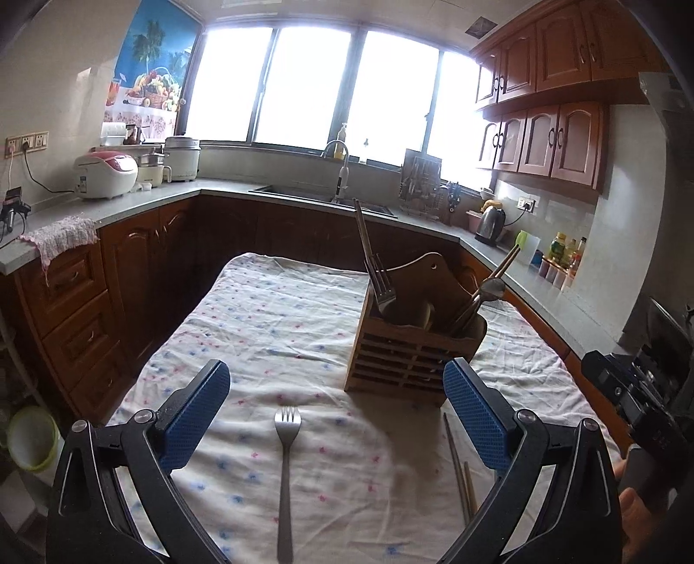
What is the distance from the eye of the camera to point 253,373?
32.3cm

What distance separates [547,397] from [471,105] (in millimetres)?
2010

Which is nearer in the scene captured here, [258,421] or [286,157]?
[258,421]

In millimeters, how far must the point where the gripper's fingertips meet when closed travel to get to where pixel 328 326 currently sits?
327

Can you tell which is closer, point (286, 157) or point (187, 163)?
point (187, 163)

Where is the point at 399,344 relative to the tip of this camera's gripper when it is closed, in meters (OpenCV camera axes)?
(0.074, 0.032, 0.160)

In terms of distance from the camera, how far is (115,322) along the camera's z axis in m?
0.780

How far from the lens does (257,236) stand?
53.41 inches

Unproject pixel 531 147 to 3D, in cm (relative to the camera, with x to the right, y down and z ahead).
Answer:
(106.3, -73.7, 99.8)

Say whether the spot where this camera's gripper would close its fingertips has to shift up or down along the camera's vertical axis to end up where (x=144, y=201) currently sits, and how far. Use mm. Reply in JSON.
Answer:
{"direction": "up", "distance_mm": 384}

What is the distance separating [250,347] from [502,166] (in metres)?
1.701

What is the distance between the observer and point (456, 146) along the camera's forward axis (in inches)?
68.67

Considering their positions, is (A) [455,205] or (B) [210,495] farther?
(A) [455,205]

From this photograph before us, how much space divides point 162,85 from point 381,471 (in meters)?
2.363

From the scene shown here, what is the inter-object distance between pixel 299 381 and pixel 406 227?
3.685 feet

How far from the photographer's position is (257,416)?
0.865 feet

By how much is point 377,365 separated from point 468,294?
0.150m

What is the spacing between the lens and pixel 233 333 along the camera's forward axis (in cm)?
38.4

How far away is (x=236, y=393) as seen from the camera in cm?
28.4

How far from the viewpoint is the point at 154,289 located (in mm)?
1040

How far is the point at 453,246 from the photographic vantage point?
1.305 metres

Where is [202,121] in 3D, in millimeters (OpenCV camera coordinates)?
(-1096, -1367, 1740)

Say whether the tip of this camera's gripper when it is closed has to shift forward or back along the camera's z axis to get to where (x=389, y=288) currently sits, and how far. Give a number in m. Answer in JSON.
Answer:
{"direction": "forward", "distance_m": 0.141}

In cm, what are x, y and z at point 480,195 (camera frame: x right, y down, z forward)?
(114.1, -69.6, 177.3)

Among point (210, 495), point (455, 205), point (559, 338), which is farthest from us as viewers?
point (455, 205)

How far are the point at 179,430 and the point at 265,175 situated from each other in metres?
1.929

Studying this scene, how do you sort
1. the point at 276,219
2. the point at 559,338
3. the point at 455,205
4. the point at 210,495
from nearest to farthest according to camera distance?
the point at 210,495 → the point at 559,338 → the point at 276,219 → the point at 455,205
